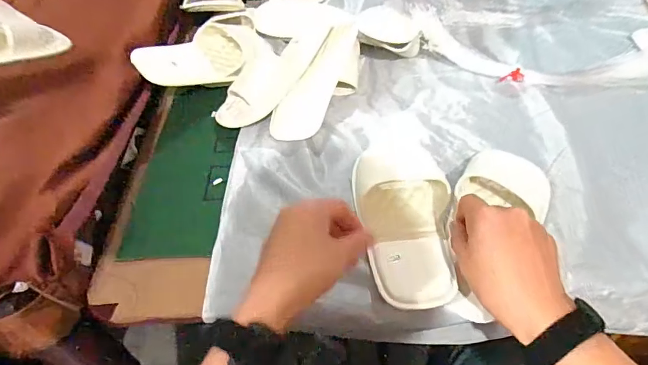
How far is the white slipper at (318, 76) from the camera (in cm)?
63.6
